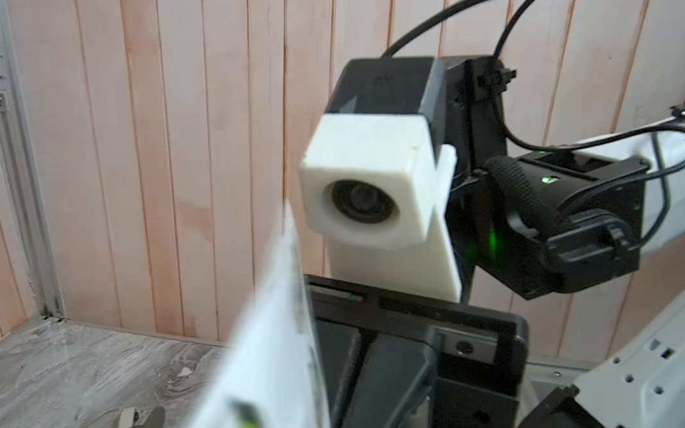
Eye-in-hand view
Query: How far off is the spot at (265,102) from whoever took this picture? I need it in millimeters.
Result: That's 615 millimeters.
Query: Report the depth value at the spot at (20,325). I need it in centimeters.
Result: 65.9 centimeters or so.
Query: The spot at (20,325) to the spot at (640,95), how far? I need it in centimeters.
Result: ~94.8 centimeters
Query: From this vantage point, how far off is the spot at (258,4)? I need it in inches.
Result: The depth is 23.1 inches.
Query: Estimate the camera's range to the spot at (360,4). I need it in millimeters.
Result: Around 577 millimeters.
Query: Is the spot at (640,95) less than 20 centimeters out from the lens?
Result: No.
